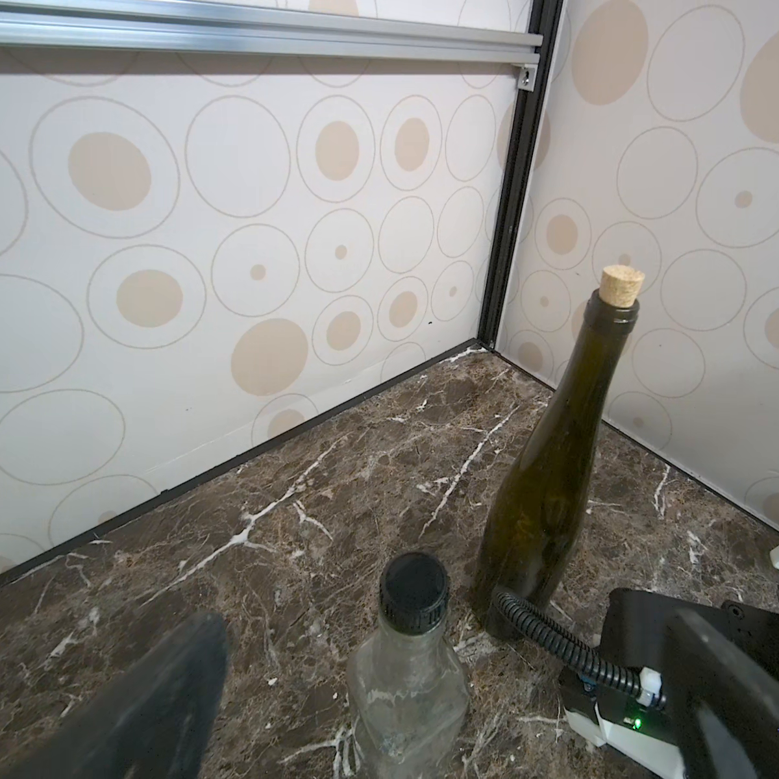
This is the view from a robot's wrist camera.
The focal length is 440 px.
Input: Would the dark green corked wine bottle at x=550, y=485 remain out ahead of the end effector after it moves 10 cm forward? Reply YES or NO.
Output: YES
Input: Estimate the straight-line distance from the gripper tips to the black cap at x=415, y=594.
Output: Straight-line range from the fingertips to the black cap at x=415, y=594: 80 mm.
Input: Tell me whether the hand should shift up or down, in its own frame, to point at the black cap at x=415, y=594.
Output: To aim directly at the black cap at x=415, y=594, the end effector must shift, in its own frame, down.
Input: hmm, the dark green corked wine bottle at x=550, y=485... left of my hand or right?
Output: Relative to the gripper, the dark green corked wine bottle at x=550, y=485 is on the right.
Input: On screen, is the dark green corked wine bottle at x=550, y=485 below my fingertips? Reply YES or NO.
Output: NO.
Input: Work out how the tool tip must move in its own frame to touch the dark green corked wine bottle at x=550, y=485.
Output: In the end effector's own frame, reaching the dark green corked wine bottle at x=550, y=485 takes a move of 79 mm right, 112 mm down and 186 mm forward.
